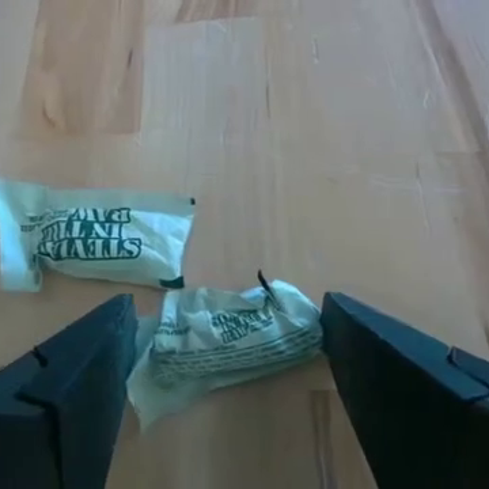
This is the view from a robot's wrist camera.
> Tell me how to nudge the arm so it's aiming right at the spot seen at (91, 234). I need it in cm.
left 3.8 centimetres, up 1.8 centimetres
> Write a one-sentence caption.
A dark two-fingered gripper closes around one of two small printed packets.
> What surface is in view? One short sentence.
It is a light brown wooden surface with visible planks and grain.
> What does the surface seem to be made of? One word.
Wood
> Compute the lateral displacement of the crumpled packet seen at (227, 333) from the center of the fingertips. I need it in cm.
left 0.3 centimetres
